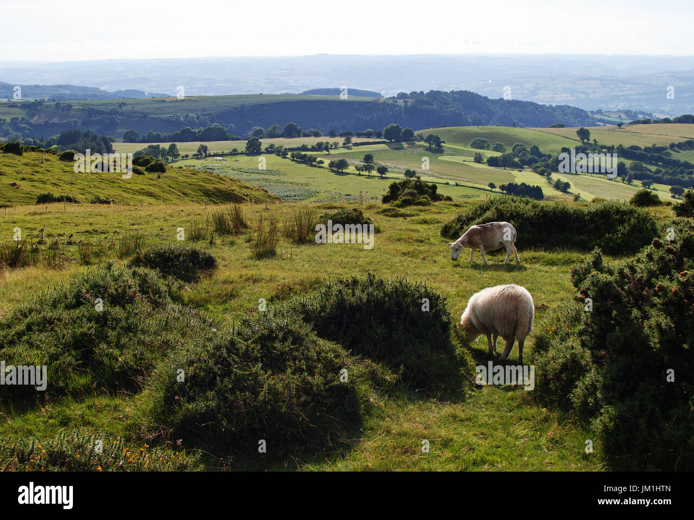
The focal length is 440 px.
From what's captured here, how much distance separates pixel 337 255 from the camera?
1747 cm

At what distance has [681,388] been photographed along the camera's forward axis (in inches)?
223

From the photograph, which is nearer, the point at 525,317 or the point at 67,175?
the point at 525,317

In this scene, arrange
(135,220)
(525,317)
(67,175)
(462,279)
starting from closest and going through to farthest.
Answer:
(525,317) → (462,279) → (135,220) → (67,175)

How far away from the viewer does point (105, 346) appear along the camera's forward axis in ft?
25.5

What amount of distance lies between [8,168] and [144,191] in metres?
13.0

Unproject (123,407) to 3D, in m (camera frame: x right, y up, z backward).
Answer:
(-3.41, -2.25, -6.63)

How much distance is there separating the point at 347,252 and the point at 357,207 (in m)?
14.0

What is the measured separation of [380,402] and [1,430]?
5.40 m

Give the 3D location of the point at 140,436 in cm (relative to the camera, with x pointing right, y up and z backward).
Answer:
(-284, -243, -600)

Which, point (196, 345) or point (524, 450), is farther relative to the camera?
point (196, 345)

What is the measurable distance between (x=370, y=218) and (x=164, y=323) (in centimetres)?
1842

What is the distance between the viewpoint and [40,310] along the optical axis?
8622 mm

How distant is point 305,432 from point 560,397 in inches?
168

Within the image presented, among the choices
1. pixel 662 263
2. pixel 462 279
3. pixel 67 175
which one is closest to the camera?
pixel 662 263

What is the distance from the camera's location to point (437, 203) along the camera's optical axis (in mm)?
34260

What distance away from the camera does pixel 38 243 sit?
55.0 feet

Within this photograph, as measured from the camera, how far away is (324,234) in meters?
20.6

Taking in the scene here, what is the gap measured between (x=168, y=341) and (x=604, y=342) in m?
7.74

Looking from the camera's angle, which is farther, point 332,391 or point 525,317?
point 525,317

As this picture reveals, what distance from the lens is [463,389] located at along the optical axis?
7907 millimetres

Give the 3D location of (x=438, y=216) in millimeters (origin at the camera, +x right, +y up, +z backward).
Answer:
(5608, 2640, -26673)

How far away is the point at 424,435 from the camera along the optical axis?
6206mm
